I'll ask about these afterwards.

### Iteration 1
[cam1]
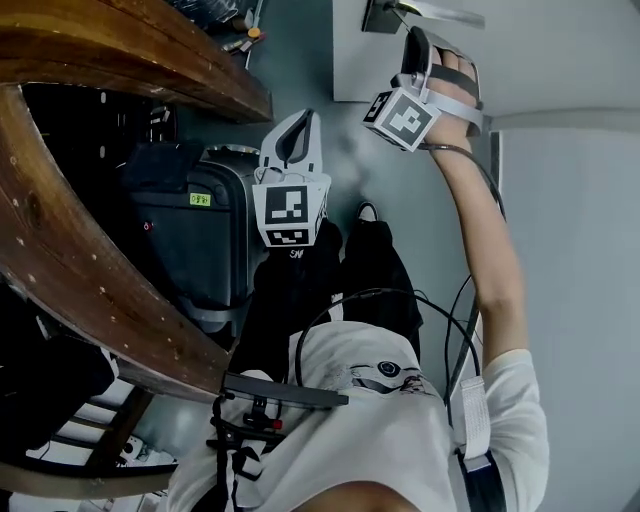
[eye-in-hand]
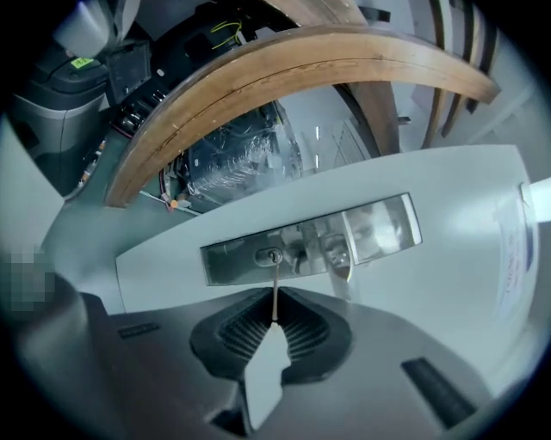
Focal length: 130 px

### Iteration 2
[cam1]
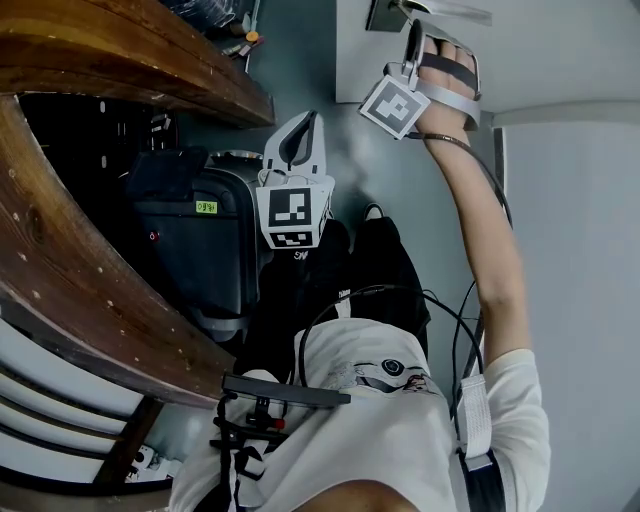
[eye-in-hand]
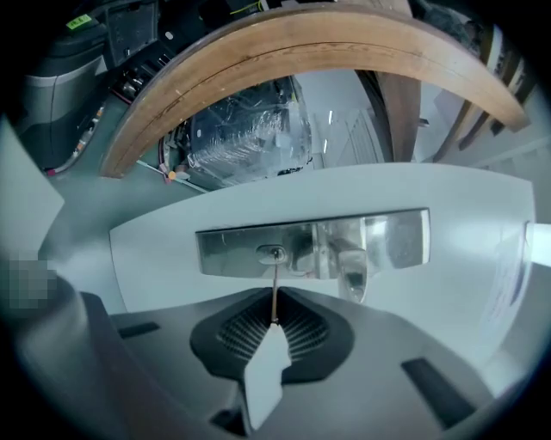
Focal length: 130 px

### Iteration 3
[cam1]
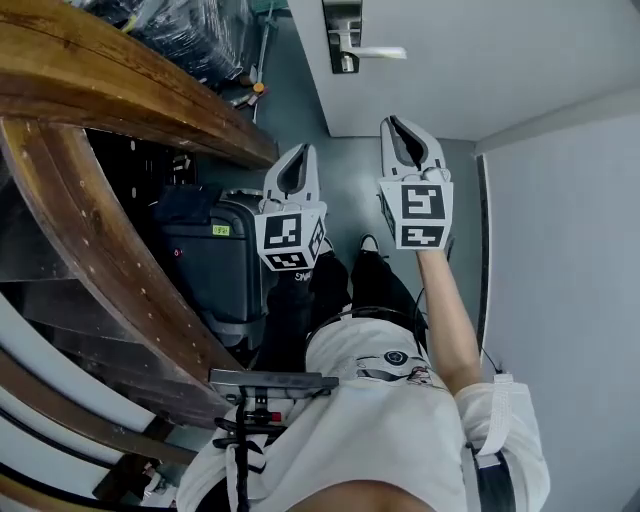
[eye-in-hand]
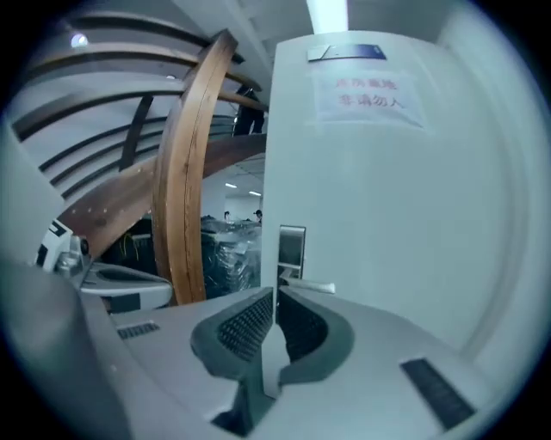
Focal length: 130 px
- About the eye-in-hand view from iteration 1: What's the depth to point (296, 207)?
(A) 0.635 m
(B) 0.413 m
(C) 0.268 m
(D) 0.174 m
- D
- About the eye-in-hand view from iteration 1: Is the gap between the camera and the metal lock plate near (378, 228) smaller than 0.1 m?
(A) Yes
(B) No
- B
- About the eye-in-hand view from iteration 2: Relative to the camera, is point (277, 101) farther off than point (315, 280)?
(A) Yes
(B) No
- A
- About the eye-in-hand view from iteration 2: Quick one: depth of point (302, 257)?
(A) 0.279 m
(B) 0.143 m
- B
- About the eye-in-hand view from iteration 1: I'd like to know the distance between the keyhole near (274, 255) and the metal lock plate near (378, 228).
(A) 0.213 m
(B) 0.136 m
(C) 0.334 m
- B
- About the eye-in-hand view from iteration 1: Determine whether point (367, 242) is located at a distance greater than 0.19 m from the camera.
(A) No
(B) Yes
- A
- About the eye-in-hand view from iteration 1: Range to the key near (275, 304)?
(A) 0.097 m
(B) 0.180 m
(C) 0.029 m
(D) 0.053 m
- A
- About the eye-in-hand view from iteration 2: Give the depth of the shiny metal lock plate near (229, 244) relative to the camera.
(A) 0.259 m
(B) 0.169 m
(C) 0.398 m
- B
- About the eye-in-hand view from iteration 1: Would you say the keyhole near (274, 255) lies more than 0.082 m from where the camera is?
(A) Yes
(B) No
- A
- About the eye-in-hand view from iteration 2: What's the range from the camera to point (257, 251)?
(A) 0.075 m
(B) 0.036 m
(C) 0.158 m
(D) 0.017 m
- C
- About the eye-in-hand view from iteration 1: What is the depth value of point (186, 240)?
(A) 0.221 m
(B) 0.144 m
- A
